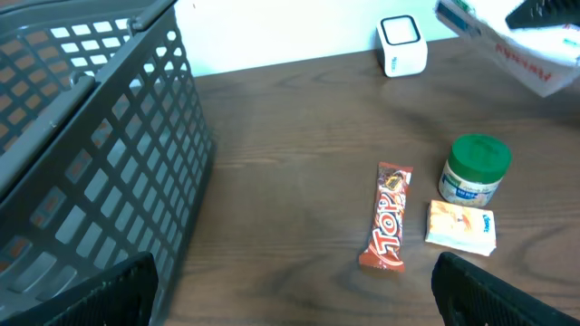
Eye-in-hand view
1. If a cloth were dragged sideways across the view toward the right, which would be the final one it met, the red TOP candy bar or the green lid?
the green lid
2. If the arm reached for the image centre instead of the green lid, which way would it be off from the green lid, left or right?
left
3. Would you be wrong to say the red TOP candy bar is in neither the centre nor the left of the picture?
no
